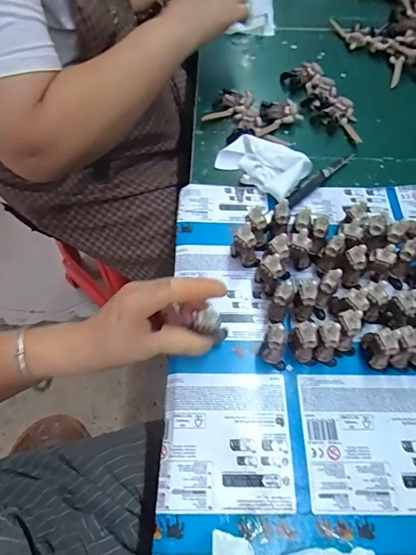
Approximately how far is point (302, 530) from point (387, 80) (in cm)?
59.5

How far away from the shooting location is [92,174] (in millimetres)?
601

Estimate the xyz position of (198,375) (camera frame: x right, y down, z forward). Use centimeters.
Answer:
(-0.9, 9.1, 34.2)

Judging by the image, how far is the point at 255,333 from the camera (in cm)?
36.3

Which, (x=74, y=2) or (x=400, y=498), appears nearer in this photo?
(x=400, y=498)

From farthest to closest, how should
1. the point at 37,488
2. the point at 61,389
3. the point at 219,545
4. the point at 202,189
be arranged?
the point at 61,389
the point at 202,189
the point at 37,488
the point at 219,545

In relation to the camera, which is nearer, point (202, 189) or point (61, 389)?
point (202, 189)

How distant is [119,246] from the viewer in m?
0.63

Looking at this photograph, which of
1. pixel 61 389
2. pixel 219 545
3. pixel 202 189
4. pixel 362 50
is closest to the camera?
pixel 219 545

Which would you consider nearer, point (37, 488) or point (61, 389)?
point (37, 488)

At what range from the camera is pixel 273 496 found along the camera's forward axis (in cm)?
29.5

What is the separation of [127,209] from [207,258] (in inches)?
10.25

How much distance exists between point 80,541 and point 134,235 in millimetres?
415

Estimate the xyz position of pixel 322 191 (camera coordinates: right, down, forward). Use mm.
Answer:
(139, -105, 448)

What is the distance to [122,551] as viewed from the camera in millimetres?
351

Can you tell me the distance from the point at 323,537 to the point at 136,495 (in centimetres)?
20.1

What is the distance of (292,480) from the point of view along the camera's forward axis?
0.30 metres

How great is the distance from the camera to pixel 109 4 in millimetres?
539

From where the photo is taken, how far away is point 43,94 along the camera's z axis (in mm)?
401

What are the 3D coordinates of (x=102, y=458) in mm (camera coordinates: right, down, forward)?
(-116, 198, 404)

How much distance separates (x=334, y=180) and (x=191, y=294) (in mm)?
260

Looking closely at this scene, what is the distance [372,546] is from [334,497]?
39 millimetres
